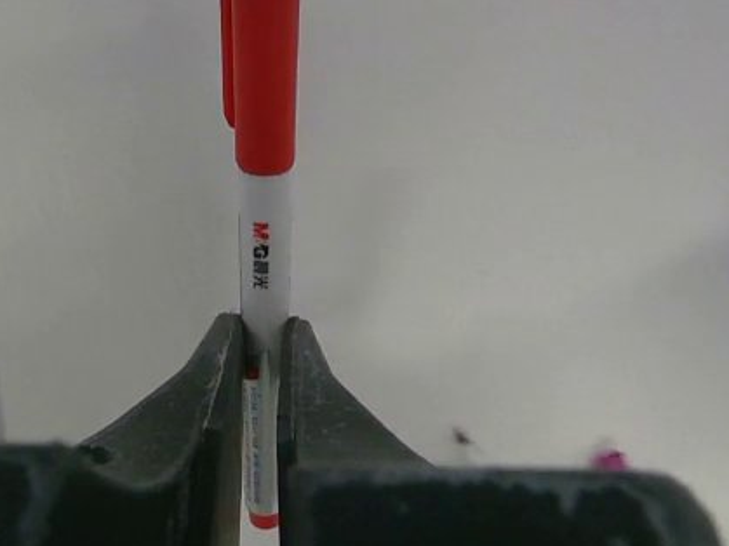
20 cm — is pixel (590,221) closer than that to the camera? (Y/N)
N
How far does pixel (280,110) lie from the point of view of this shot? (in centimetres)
Maybe 11.4 cm.
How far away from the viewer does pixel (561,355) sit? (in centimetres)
It's roughly 27.2 cm from the lens.
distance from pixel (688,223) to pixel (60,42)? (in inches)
My estimate is 10.3 in.
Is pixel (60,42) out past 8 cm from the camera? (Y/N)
Y
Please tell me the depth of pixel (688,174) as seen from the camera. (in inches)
It's about 12.2 in away.
